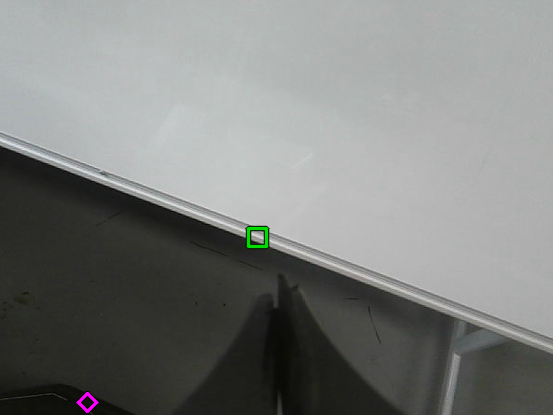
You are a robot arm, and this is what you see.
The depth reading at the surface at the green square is 482 mm.
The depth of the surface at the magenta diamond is 952 mm.
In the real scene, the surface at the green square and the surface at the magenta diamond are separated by 702 mm, point to point.
